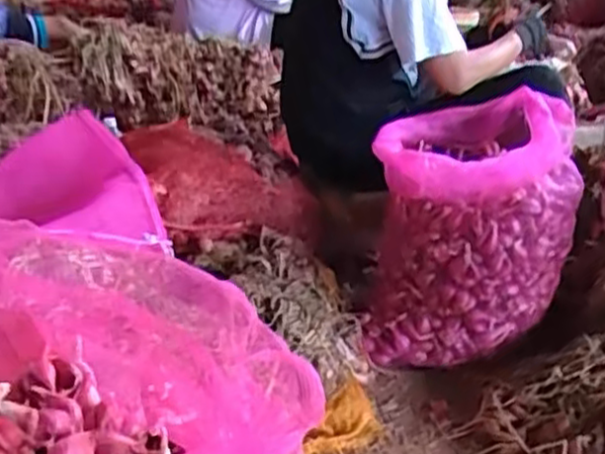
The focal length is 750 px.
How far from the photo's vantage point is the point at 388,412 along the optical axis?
120.2 cm

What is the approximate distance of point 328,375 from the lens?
1176mm

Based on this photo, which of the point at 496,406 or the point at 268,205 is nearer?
the point at 496,406

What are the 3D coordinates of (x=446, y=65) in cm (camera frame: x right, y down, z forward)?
(28.8, -32.3, 149.8)

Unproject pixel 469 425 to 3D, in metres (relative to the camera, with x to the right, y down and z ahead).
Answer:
(0.256, 0.306, 1.150)

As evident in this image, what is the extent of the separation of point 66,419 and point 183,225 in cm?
89.4

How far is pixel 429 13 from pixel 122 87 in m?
0.821

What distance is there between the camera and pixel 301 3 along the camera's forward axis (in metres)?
1.925

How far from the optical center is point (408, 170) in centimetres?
128.9

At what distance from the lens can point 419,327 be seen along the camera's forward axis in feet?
4.127

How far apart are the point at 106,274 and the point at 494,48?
0.895 meters

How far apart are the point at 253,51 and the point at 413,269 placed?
112.5 cm

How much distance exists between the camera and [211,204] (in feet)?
4.669

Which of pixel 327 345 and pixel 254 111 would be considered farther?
pixel 254 111

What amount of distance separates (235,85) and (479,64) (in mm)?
770

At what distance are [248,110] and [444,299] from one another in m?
1.037

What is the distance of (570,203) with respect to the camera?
48.90 inches

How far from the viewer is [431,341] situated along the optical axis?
49.50 inches

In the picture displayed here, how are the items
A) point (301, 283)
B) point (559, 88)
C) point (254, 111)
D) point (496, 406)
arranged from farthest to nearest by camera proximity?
point (254, 111), point (559, 88), point (301, 283), point (496, 406)

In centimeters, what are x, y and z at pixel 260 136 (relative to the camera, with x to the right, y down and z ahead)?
(-10.0, -21.7, 179.7)

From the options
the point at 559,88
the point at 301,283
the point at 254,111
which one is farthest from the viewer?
the point at 254,111

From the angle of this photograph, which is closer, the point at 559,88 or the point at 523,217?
the point at 523,217

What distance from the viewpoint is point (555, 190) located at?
123.5cm
